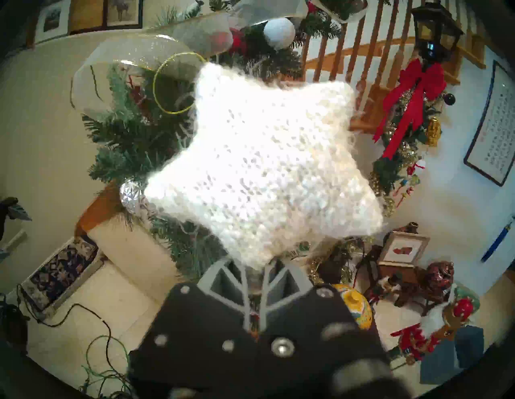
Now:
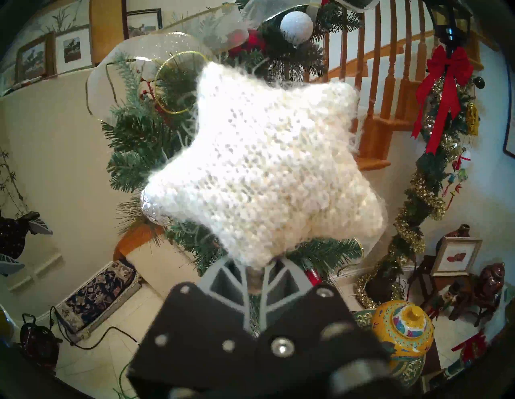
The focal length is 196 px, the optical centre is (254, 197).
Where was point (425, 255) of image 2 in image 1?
[373, 244]
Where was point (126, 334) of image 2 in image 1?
[89, 310]
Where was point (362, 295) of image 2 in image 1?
[314, 276]
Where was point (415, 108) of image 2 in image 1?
[380, 114]
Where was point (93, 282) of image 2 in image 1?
[55, 258]
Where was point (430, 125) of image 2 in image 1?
[391, 132]
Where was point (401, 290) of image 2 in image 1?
[350, 273]
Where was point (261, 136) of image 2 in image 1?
moved
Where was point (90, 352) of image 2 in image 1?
[56, 329]
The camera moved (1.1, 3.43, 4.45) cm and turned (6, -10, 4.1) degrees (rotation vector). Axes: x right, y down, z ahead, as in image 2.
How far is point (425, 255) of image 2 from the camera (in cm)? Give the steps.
In image 1: (373, 244)
Lens distortion: too large to triangulate
Depth ≈ 114.5 cm
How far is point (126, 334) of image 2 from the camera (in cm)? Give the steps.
In image 1: (89, 310)
Lens distortion: too large to triangulate
Depth ≈ 108.7 cm
